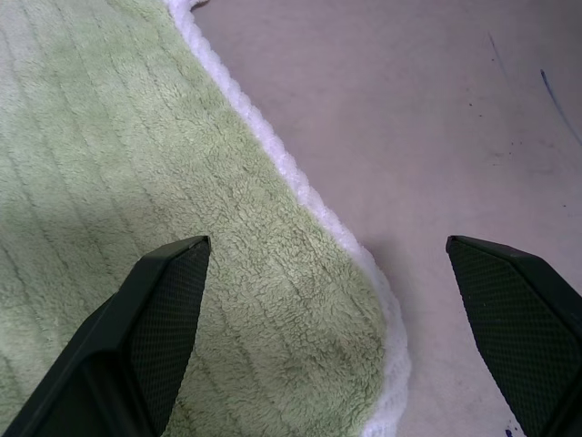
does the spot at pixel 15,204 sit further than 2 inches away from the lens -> yep
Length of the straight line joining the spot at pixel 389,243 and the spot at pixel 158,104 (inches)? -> 4.4 inches
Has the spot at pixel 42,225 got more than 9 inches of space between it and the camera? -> nope
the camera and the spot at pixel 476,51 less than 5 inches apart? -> nope
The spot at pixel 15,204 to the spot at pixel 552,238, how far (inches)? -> 8.3 inches
